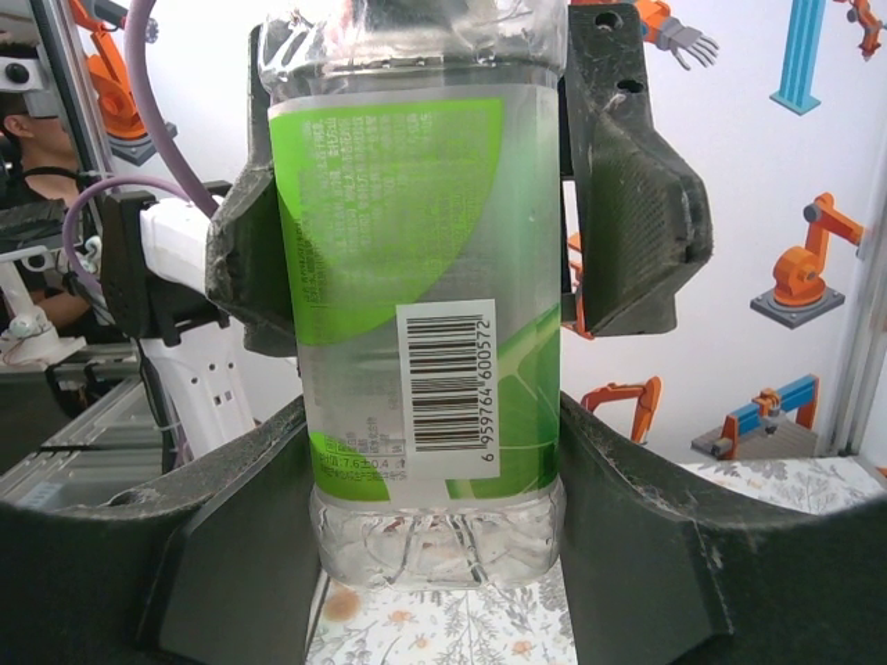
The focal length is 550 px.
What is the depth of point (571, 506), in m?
0.109
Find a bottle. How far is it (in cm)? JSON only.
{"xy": [413, 114], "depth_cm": 8.7}
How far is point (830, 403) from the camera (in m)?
0.812
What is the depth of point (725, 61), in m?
0.648
